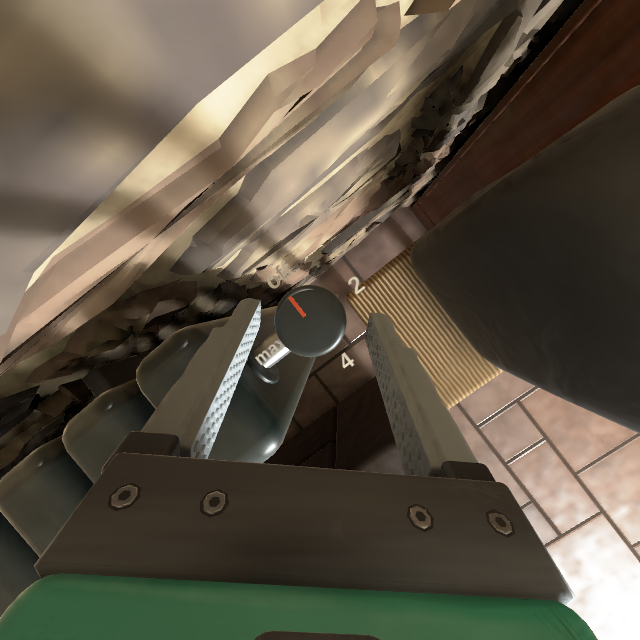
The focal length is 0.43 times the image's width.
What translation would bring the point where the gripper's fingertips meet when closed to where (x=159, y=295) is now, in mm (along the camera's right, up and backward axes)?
(-135, 21, -84)

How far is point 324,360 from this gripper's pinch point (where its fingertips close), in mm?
876

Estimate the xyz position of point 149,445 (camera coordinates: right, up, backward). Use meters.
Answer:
(-0.040, -0.029, -0.068)

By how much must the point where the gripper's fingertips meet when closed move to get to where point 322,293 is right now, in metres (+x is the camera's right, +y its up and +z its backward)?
(0.005, 0.014, 0.013)

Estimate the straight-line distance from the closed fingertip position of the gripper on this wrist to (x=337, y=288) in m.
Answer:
0.846

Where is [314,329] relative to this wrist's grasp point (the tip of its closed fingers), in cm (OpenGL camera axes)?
(0.0, -0.6, 1.1)

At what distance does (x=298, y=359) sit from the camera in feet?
0.977

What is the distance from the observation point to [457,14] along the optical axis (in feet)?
0.599

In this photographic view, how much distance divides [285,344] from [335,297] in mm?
37

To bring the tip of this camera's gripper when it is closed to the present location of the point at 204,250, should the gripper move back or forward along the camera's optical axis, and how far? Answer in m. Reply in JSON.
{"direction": "forward", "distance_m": 0.061}

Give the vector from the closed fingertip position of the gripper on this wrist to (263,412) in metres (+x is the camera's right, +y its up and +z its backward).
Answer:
(-0.030, -0.054, -0.002)

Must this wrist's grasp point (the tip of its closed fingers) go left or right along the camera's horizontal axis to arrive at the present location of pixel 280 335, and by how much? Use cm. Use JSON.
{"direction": "left", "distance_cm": 1.8}

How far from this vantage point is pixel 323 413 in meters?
1.051

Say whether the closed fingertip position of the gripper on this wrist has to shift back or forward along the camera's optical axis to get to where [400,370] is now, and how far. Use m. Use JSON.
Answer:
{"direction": "back", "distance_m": 0.053}

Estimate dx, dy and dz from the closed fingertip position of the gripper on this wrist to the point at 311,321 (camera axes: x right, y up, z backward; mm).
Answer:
(-1, -1, 11)

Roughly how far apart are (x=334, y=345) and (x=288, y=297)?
3.6cm

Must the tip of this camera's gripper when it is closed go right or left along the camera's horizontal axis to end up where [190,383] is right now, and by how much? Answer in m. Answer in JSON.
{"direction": "left", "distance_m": 0.038}

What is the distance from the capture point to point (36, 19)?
0.061 m

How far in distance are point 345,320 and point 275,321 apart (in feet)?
0.125

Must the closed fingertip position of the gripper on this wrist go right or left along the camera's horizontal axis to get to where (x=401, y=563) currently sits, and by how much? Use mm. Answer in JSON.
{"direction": "right", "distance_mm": 16}
